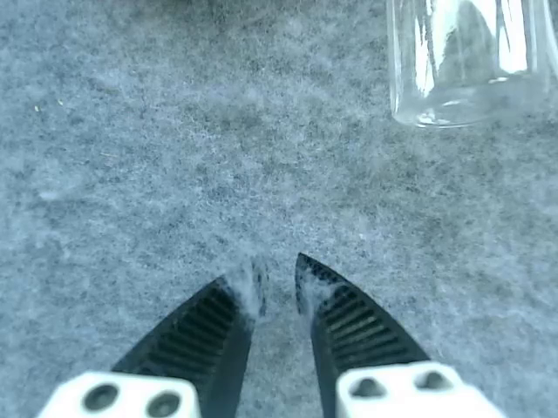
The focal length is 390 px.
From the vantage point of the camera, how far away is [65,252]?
13.5 cm

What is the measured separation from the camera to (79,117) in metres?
0.137

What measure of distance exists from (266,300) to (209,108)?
0.227 feet

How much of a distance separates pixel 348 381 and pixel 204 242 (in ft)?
0.250

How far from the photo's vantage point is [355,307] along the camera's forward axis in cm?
9.9

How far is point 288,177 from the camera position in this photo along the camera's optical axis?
5.32 inches

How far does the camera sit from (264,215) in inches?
5.31

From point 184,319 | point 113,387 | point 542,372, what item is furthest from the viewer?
point 542,372

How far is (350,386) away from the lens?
71mm

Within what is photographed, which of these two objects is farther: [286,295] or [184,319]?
[286,295]

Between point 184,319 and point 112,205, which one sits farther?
point 112,205

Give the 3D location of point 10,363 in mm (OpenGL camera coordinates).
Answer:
(-91, -53, -134)

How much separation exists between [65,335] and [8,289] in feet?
0.084

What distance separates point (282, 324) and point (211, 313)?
3.6cm

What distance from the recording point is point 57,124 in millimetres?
138

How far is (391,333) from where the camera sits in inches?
3.52

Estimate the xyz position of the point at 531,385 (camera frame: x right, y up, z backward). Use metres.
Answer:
(0.084, -0.059, -0.130)

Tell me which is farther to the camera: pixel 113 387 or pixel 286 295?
pixel 286 295

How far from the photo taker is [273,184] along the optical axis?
13.5cm

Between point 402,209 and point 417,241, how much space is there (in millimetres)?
12

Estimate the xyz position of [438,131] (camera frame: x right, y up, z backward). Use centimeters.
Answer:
(5.5, 2.6, -13.5)

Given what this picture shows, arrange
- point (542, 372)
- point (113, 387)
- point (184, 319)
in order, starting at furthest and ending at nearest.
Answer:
point (542, 372)
point (184, 319)
point (113, 387)

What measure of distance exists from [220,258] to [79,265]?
0.157 ft
